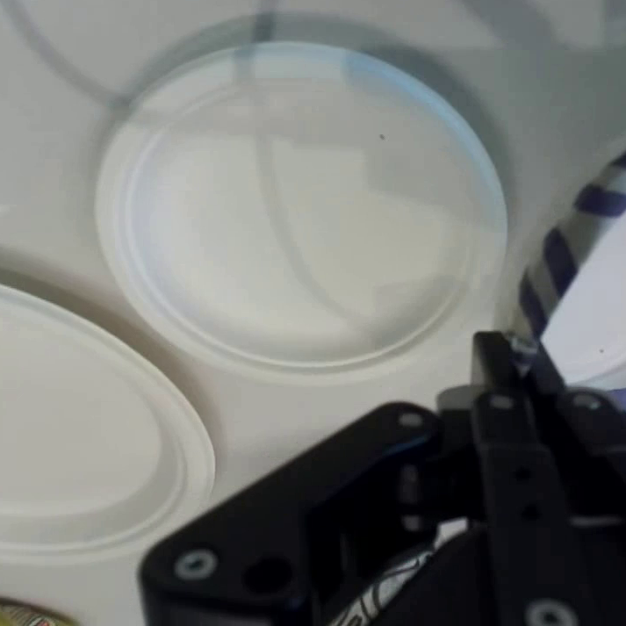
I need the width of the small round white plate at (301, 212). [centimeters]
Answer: roughly 14.5 cm
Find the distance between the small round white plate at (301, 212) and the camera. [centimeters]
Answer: roughly 23.9 cm
